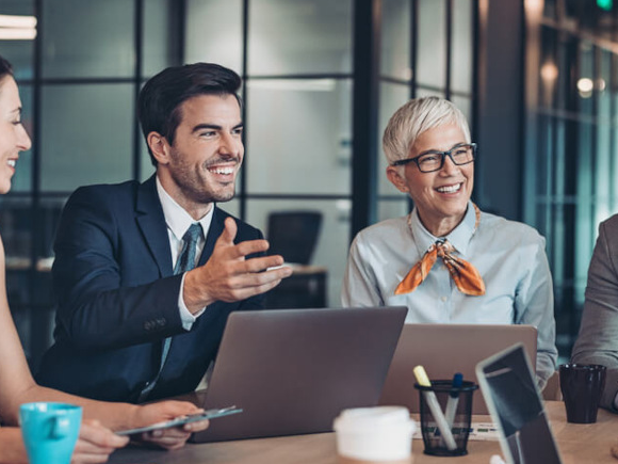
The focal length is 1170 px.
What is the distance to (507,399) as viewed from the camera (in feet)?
4.27

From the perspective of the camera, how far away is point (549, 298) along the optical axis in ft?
9.30

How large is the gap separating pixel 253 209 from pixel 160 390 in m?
3.79

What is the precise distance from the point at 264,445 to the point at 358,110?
4.18 metres

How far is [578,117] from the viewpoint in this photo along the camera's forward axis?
9143mm

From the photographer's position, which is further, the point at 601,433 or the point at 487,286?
the point at 487,286

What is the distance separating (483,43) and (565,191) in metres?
2.01

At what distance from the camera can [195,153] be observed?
263cm

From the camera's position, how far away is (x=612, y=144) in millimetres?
10247

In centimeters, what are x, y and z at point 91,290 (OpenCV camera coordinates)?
(-45, 12, 243)

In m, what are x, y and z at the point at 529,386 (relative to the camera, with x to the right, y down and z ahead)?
(0.27, 0.19, 1.43)

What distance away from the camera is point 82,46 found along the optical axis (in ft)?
20.8

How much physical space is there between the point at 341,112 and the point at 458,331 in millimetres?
4131

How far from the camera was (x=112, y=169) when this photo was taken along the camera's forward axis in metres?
6.29

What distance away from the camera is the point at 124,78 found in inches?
247

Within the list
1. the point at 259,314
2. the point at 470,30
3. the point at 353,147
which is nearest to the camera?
the point at 259,314

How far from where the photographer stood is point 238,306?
8.63ft

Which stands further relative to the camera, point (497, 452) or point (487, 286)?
point (487, 286)

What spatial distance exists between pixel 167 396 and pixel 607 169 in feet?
27.3

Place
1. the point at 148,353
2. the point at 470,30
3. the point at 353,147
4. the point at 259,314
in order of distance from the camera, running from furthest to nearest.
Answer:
1. the point at 470,30
2. the point at 353,147
3. the point at 148,353
4. the point at 259,314

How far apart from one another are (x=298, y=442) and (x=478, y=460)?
1.01 ft

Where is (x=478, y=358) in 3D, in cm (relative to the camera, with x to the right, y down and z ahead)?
(30, 23, 207)
